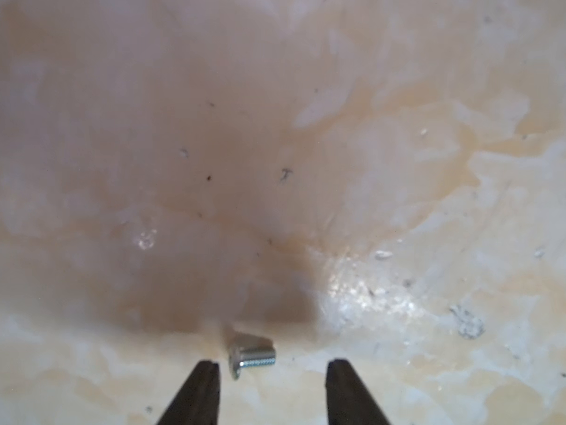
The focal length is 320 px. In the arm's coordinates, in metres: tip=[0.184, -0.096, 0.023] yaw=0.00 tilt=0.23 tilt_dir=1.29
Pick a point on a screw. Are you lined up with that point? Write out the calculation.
Screw: pixel (260, 355)
Where the gripper would land: (266, 339)
Offset right in the picture ≈ -0.002 m
Offset up in the picture ≈ -0.004 m
Picture right, in the arm's axes = (cos(yaw), sin(yaw)) = (cos(0.00), sin(0.00)) = (1.000, 0.000)
Picture up, in the arm's axes = (-sin(yaw), cos(yaw)) = (0.000, 1.000)
Move = offset right × picture right + offset up × picture up = -0.002 × (1.000, 0.000) + (-0.004) × (0.000, 1.000) = (-0.002, -0.004) m
New position = tip + move = (0.184, -0.096) + (-0.002, -0.004) = (0.182, -0.100) m
Distance to move = √((-0.002)² + (-0.004)²) = 0.004 m
Lined up (within 0.02 m)? 0.004 < 0.02, so yes
